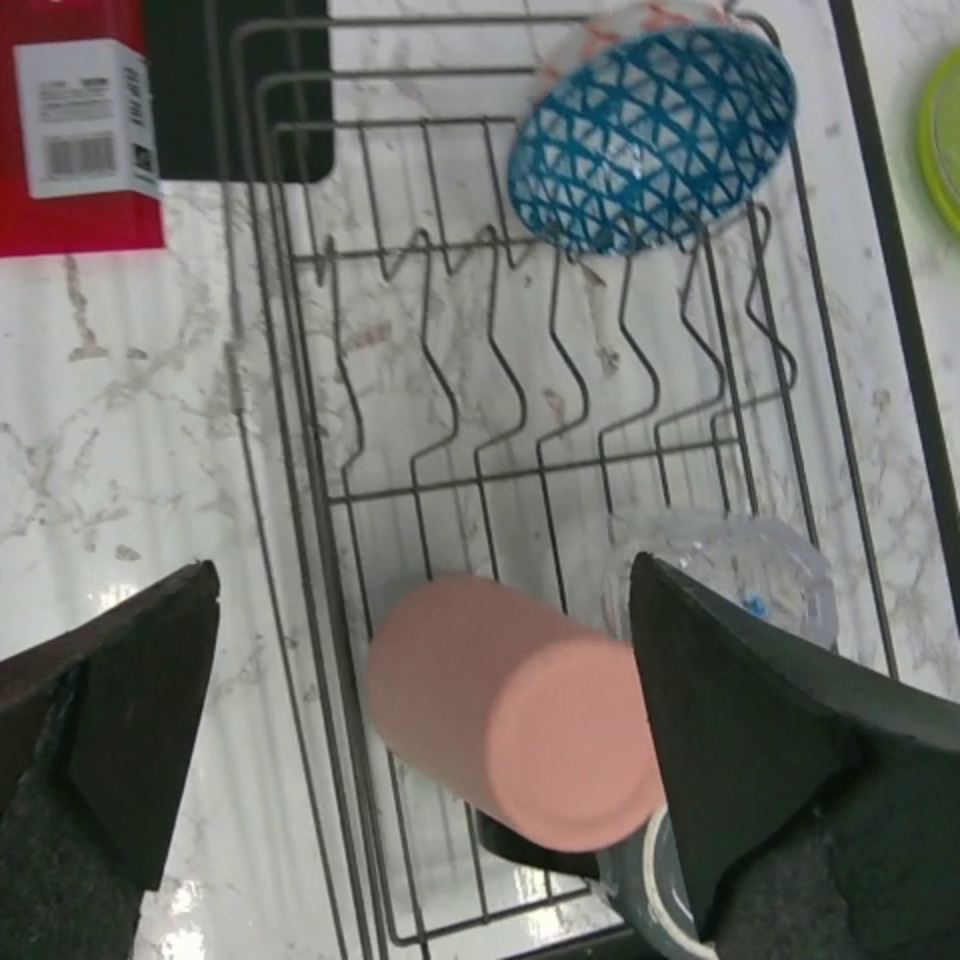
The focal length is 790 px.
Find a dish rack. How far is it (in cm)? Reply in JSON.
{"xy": [471, 391], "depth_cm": 38.3}
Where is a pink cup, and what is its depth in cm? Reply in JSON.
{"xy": [503, 699], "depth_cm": 21.6}
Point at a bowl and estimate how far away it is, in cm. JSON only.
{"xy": [657, 135], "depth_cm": 32.2}
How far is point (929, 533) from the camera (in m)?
0.426
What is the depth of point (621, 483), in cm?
39.4
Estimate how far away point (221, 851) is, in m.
0.342
